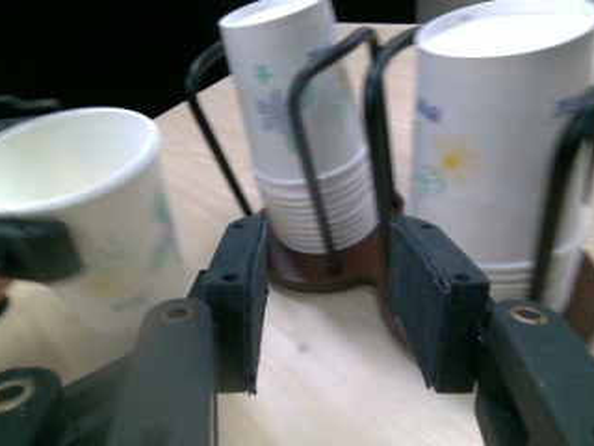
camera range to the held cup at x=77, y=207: 5.0 in
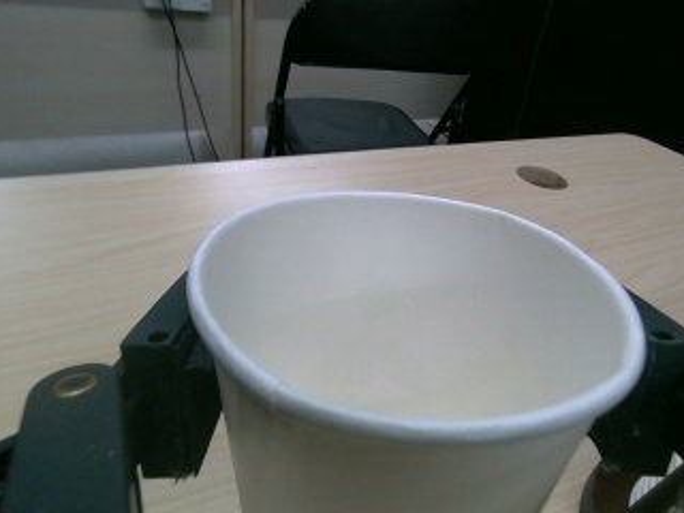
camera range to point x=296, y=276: 3.7 in
